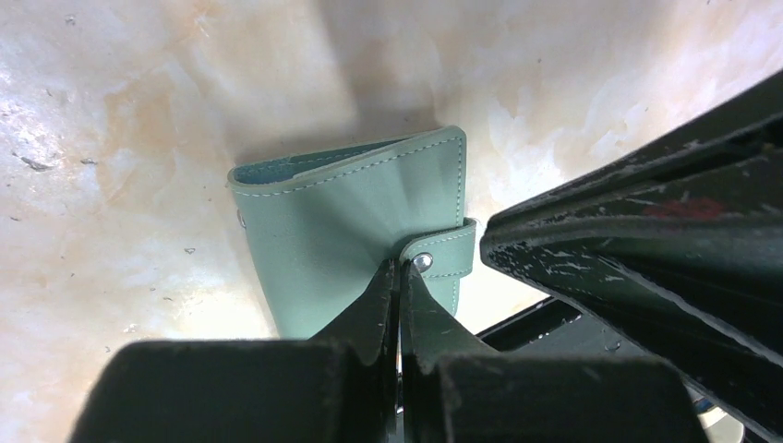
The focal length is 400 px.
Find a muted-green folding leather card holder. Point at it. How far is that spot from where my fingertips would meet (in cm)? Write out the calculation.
Where the fingertips would meet: at (398, 273), depth ~ 14.9 cm
Muted-green folding leather card holder: at (357, 205), depth ~ 12.9 cm
Forward = object depth - fingertip depth = 12.9 - 14.9 = -2.0 cm
Right of the fingertips ~ -1.3 cm
Down from the fingertips ~ -2.5 cm
Total distance = sqrt(forward**2 + right**2 + down**2) = sqrt((-2.0)**2 + (-1.3)**2 + (-2.5)**2) = 3.5 cm
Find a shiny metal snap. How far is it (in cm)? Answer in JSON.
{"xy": [419, 257], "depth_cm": 14.9}
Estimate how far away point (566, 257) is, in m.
0.10
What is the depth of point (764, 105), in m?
0.07
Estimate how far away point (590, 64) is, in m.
0.15
